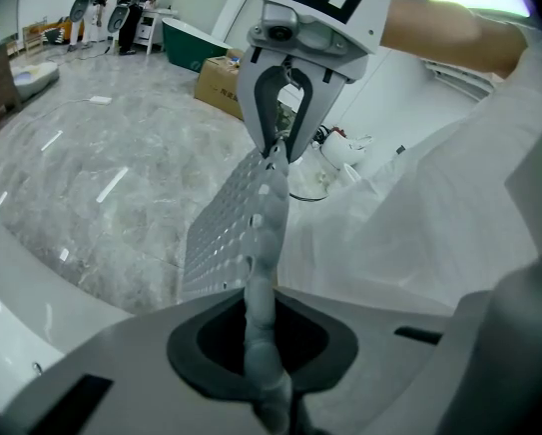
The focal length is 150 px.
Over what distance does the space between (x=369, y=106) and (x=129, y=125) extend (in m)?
3.45

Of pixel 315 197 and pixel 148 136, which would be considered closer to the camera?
pixel 148 136

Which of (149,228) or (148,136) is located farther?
(148,136)

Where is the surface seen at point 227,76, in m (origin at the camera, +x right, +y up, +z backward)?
(-0.406, 1.414, -1.133)

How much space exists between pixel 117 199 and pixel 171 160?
452 mm

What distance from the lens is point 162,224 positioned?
71.7cm

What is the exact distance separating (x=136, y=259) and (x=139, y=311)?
0.26 m

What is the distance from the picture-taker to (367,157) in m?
2.25

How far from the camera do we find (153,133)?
0.88 metres

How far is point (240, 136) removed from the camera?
1412mm

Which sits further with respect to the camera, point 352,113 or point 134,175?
point 352,113

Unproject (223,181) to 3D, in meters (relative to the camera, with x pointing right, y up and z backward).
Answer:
(-0.354, 0.269, -1.066)

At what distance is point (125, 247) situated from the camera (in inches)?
21.99

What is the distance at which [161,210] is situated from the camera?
74.0 centimetres

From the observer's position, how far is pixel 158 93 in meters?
1.06

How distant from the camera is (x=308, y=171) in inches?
74.21

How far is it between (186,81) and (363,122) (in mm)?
2955

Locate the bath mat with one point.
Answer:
(237,223)
